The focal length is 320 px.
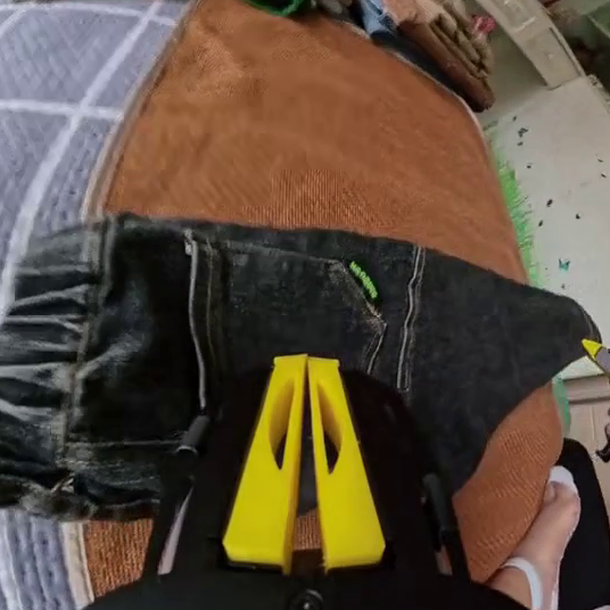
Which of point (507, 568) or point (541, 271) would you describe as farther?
point (541, 271)

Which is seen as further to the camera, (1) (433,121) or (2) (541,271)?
(2) (541,271)

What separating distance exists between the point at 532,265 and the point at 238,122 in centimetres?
210.8

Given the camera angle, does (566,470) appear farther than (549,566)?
Yes

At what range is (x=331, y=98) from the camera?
53.1 cm

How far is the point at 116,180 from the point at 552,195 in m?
2.384

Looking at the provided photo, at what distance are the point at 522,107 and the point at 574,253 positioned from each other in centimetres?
119.7

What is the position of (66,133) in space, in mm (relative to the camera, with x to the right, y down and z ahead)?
(-263, -204, 276)

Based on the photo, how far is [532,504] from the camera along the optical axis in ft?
1.542

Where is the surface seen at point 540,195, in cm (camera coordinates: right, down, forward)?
(156.5, -80.6, 177.4)

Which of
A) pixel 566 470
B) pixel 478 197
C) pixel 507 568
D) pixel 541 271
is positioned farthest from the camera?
pixel 541 271

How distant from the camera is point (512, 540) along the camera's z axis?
1.359 ft

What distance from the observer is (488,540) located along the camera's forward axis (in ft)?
1.258

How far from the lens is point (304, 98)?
490 mm

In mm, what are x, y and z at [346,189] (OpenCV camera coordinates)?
(60, -172, 460)

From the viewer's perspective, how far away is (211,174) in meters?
0.351

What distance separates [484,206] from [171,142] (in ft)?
2.364

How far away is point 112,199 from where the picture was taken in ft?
0.919

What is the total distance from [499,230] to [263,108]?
0.637 m

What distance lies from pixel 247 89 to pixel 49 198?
325 millimetres

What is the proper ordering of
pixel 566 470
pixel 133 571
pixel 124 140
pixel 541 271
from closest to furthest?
pixel 133 571
pixel 124 140
pixel 566 470
pixel 541 271

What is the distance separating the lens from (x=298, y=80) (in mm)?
499

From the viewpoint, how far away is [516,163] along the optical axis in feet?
6.358
